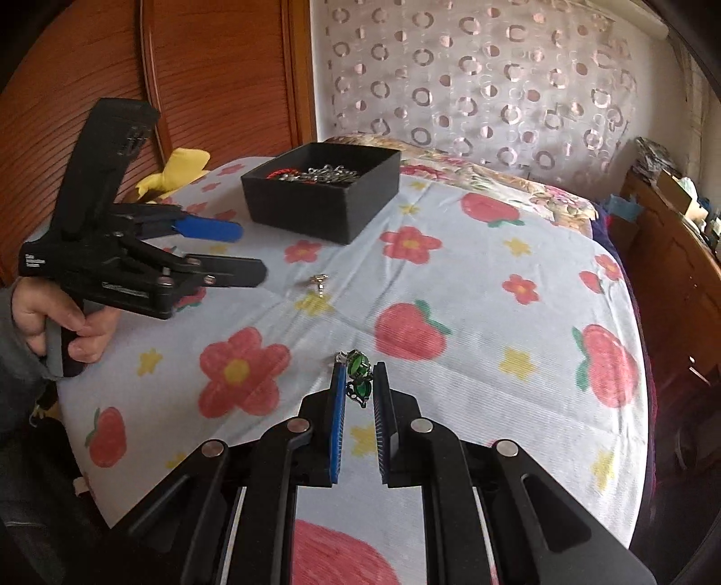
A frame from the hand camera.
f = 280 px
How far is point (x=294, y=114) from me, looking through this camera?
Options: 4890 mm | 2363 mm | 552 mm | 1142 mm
1142 mm

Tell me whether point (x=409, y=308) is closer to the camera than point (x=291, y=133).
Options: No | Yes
Yes

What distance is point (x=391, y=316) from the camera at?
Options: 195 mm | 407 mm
195 mm

